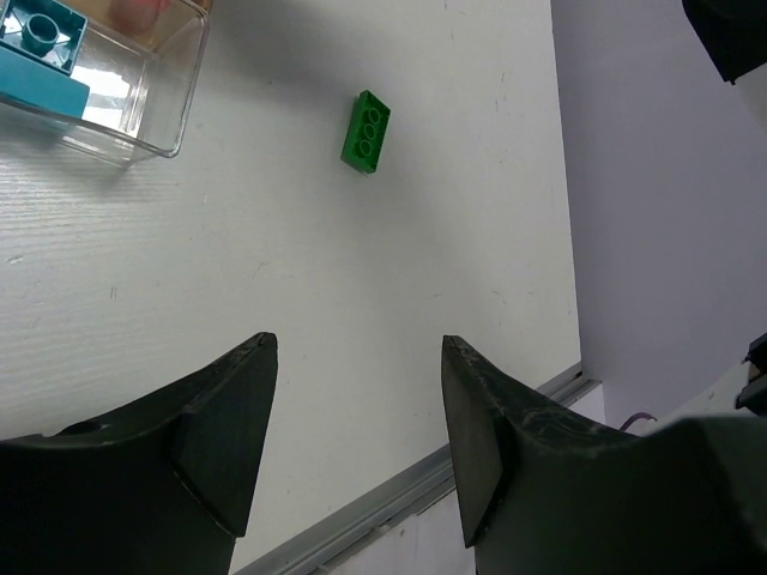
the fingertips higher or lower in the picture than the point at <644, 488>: higher
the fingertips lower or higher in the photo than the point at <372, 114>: lower
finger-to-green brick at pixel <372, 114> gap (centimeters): 31.7
